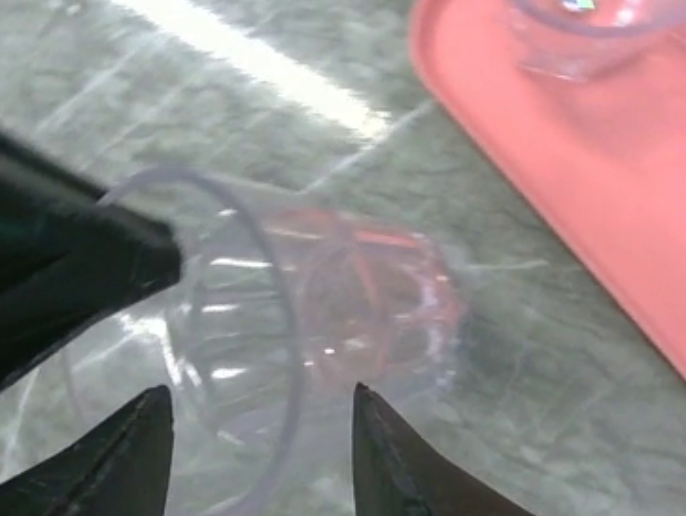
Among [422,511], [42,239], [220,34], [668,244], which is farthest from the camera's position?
[220,34]

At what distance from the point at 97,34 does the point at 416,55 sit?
152 mm

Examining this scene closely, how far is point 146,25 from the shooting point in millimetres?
347

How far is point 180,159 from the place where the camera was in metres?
0.343

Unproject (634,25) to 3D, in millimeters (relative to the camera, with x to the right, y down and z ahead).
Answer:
(115, -92, 312)

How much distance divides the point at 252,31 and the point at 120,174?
0.090 metres

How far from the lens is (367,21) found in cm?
33.1

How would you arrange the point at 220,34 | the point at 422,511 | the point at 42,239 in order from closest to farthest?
1. the point at 422,511
2. the point at 42,239
3. the point at 220,34

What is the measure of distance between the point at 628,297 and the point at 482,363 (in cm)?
6.4

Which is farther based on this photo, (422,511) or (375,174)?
(375,174)

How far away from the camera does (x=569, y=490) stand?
0.314 m

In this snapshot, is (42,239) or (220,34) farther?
(220,34)

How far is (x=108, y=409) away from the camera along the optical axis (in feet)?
1.138

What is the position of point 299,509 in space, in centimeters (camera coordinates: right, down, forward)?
(-2.0, 11.5, 33.1)

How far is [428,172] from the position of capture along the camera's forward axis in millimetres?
326

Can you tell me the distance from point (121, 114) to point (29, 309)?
0.195 meters

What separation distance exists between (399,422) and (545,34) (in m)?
0.240

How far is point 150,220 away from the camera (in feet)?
0.639

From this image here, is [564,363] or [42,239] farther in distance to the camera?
[564,363]

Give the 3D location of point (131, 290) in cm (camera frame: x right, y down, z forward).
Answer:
(-5.6, 0.8, 19.2)

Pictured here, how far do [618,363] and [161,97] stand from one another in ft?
0.763

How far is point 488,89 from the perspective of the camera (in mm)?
319

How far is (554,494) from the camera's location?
1.032ft
